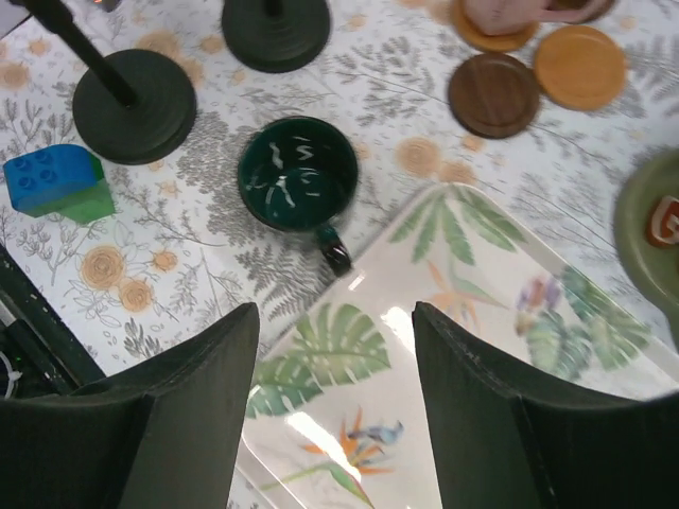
Query: Does the width of the brown coaster at (493, 90) exceed 0.04 m? Reply YES or NO.
Result: YES
